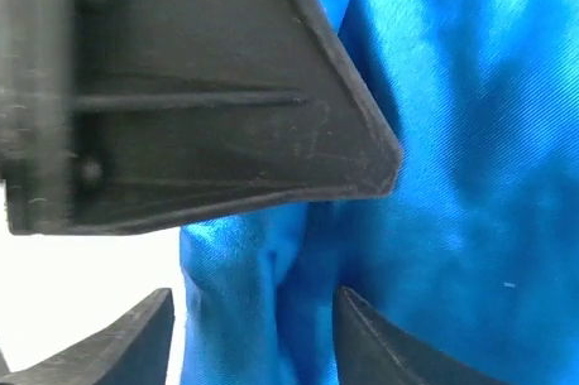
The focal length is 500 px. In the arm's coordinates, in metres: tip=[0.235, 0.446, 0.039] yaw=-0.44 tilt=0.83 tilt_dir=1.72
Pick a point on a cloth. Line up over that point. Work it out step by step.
Cloth: at (502, 43)
Where the gripper would land: (252, 299)
Error right in the picture: about 0.060 m
Error up in the picture: about 0.070 m
Picture right, in the arm's axes = (cos(yaw), sin(yaw)) = (cos(-0.44), sin(-0.44)) = (0.905, -0.426)
Picture up, in the arm's axes = (-sin(yaw), cos(yaw)) = (0.426, 0.905)
Move = error right * picture right + error up * picture up = 0.060 * (0.905, -0.426) + 0.070 * (0.426, 0.905) = (0.084, 0.038) m
New position = tip + move = (0.235, 0.446) + (0.084, 0.038) = (0.319, 0.484) m
Length of the move = sqrt(0.084^2 + 0.038^2) = 0.092 m
Lined up before moving (within 0.02 m)? 0.092 >= 0.02, so no
